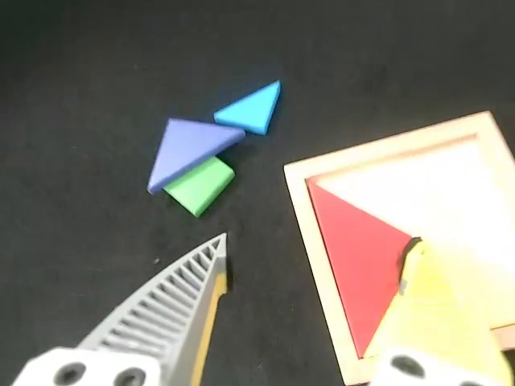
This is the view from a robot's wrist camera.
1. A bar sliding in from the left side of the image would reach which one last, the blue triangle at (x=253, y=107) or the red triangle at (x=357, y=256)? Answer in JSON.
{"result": "the red triangle"}
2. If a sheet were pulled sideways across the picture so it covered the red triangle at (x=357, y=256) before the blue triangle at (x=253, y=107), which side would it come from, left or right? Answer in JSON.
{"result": "right"}
